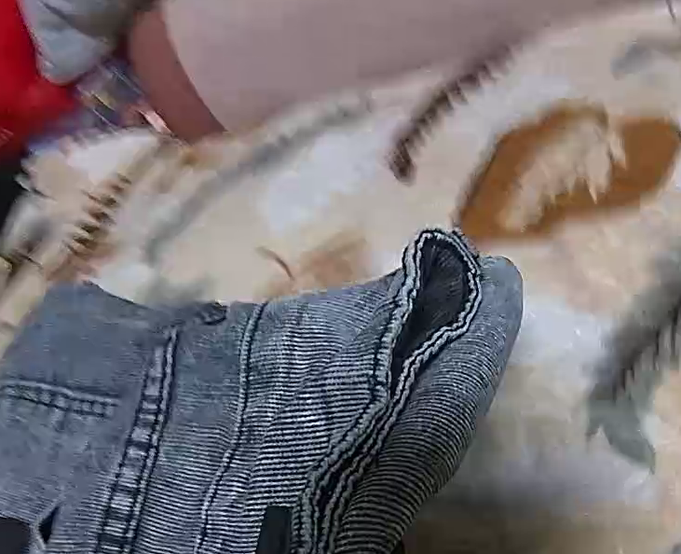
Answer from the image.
* **the pants at pixel (x=218, y=414) depth value:** 182 millimetres
